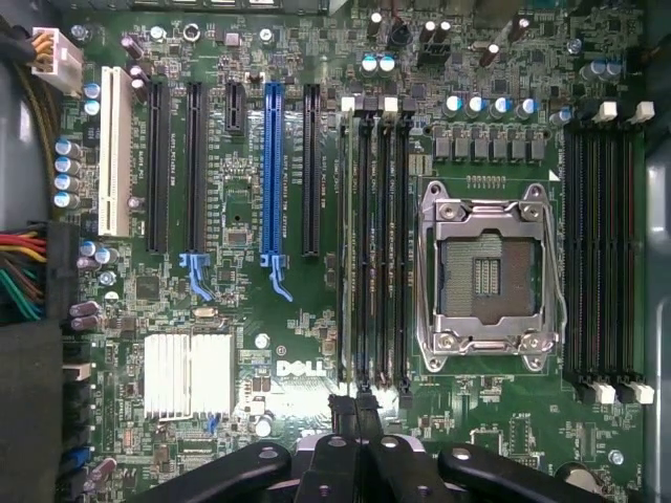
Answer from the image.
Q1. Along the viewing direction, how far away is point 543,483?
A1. 8.4 centimetres

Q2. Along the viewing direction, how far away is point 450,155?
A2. 22.5 centimetres

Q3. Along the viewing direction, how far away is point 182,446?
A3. 22.0 centimetres

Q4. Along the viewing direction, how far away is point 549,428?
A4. 22.6 centimetres

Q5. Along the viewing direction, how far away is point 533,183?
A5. 22.7 centimetres

